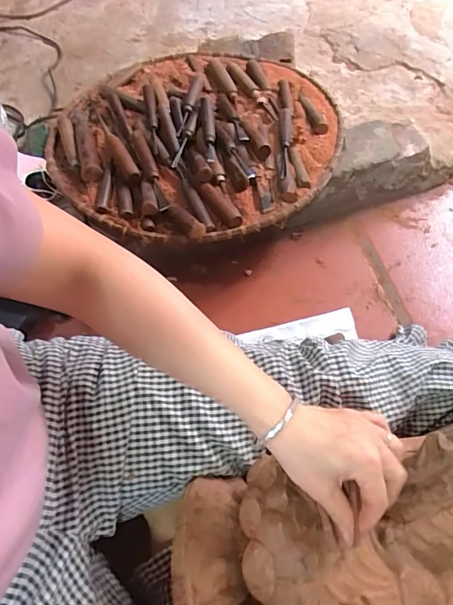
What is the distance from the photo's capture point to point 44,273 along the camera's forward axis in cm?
32.9

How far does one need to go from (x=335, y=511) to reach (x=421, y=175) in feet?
2.132

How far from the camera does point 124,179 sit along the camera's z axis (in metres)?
0.694

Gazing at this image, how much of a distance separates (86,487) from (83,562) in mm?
65

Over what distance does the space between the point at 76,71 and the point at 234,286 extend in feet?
2.247

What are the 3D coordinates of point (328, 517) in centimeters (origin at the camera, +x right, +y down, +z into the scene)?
(8.7, 18.1, 35.3)

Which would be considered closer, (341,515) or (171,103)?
(341,515)

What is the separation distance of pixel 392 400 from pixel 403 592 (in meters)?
0.205

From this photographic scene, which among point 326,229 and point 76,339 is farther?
point 326,229

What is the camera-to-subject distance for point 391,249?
74.8 cm

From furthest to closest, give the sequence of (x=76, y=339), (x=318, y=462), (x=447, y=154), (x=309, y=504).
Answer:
(x=447, y=154) → (x=76, y=339) → (x=309, y=504) → (x=318, y=462)

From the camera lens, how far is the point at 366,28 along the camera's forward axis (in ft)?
3.438

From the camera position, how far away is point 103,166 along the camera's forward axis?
72.7 centimetres

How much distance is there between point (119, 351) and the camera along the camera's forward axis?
1.596 ft

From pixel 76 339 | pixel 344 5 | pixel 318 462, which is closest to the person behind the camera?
pixel 318 462

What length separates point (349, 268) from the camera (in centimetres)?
74.2

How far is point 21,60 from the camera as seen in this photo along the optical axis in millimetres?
1039

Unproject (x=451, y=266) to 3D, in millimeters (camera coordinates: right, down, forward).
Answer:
(395, -63, 728)

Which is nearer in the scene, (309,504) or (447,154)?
(309,504)

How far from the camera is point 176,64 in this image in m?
0.893

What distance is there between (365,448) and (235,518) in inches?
6.41

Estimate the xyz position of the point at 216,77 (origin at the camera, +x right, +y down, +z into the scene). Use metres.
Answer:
(-0.016, -0.457, 0.875)

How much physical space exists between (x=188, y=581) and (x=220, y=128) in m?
0.669
